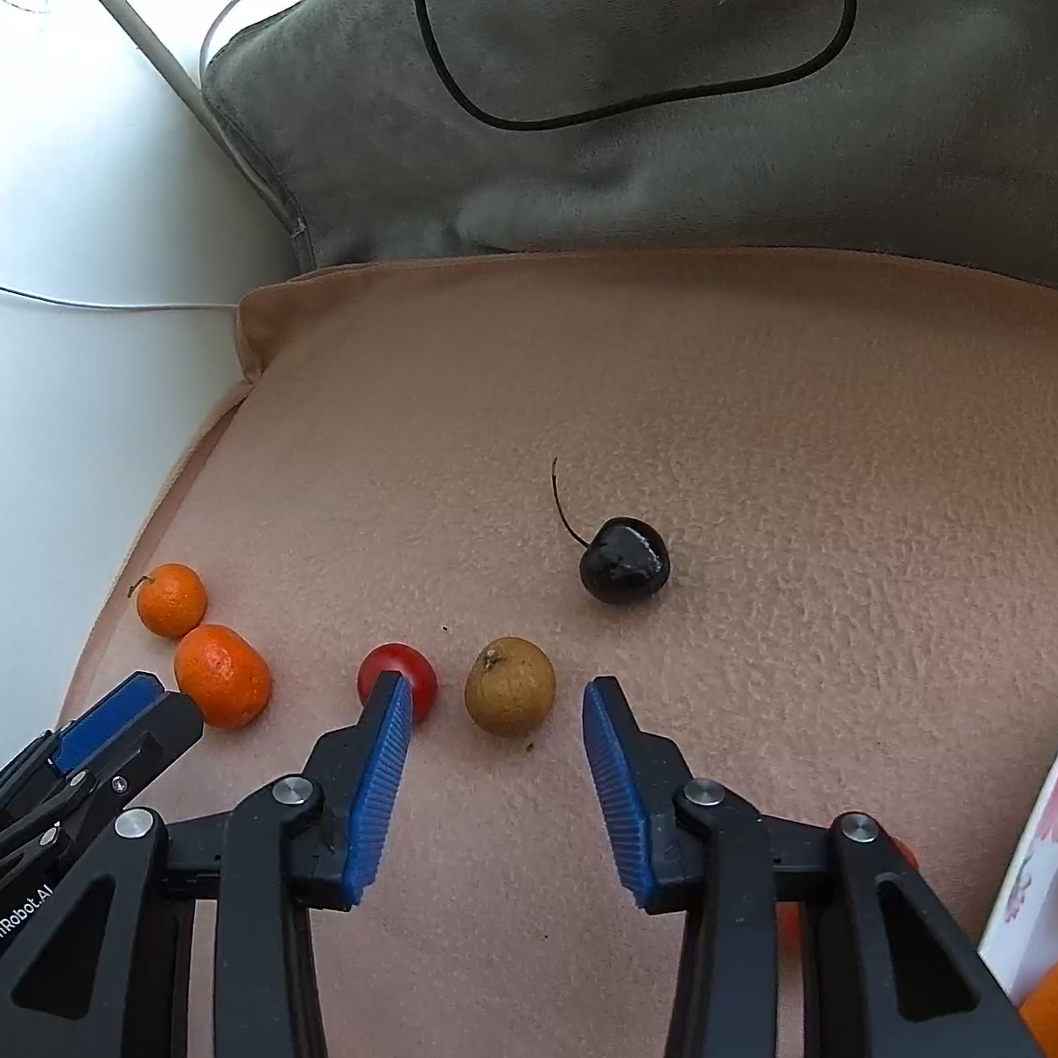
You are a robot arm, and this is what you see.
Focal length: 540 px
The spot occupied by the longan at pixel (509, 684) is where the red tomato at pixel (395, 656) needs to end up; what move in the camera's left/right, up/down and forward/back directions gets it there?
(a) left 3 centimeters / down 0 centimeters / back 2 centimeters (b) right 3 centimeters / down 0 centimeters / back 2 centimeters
b
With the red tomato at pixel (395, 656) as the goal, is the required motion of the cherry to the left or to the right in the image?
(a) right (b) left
b
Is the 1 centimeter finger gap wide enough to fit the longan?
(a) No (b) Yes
a
